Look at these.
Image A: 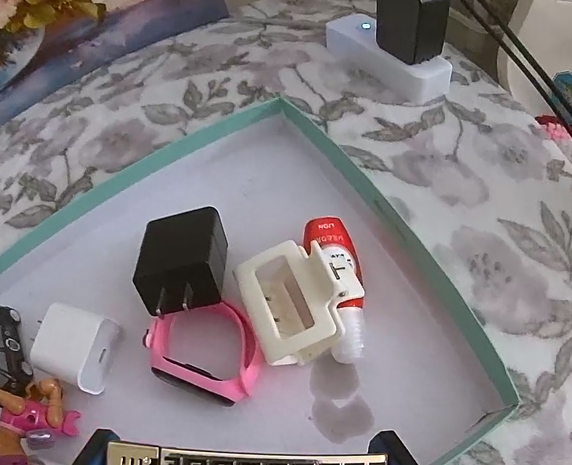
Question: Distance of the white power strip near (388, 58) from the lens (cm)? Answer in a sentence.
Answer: The white power strip near (388, 58) sits about 28.2 cm away.

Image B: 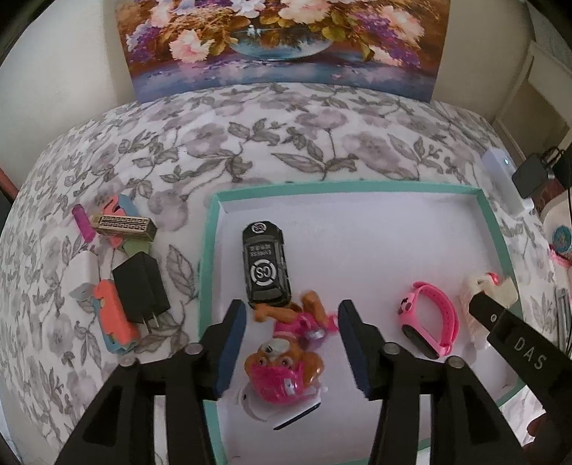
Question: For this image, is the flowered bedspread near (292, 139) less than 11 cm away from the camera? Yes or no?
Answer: no

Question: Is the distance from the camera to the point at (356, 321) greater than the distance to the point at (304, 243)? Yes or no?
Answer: no

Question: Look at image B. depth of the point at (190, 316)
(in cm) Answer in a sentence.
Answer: The camera is 17.4 cm from the point at (190, 316).

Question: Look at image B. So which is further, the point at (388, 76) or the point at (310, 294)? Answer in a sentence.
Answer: The point at (388, 76), it's more distant.

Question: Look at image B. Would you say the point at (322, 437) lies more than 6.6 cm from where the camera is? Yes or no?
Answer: yes

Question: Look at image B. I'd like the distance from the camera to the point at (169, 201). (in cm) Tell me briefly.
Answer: Somewhere near 23.0 cm.

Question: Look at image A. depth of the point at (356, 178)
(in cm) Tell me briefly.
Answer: Approximately 21.4 cm.

